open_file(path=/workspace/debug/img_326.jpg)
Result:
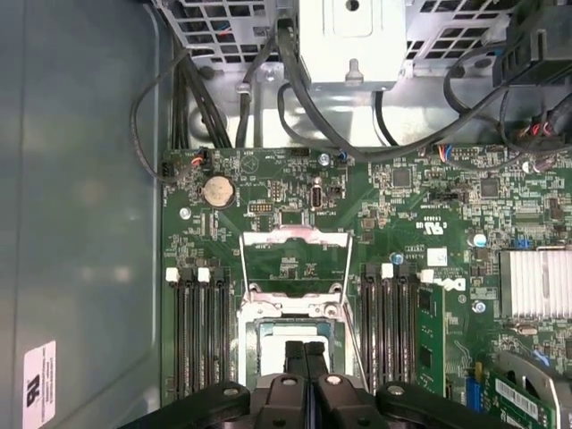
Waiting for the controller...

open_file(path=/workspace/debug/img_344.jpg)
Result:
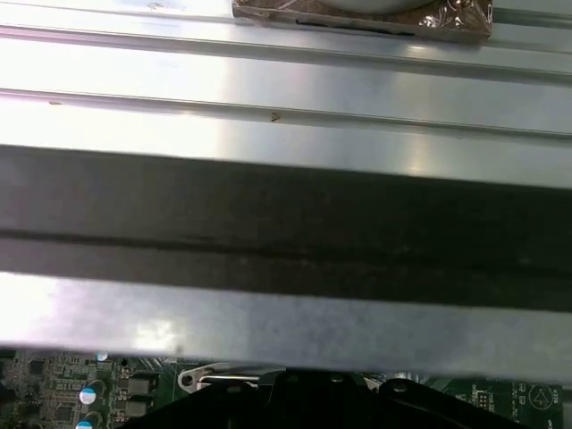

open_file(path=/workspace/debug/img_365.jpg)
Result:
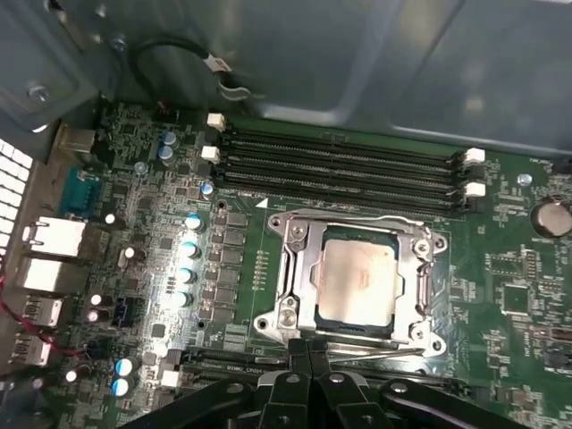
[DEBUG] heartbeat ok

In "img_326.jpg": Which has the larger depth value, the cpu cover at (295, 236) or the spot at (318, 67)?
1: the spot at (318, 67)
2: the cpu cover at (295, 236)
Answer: 2
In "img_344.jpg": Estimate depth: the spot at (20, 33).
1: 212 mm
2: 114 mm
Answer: 1
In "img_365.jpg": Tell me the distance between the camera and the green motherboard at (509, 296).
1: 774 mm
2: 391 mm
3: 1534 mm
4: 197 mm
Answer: 4
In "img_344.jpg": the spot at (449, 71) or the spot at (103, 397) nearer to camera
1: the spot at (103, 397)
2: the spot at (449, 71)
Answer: 1
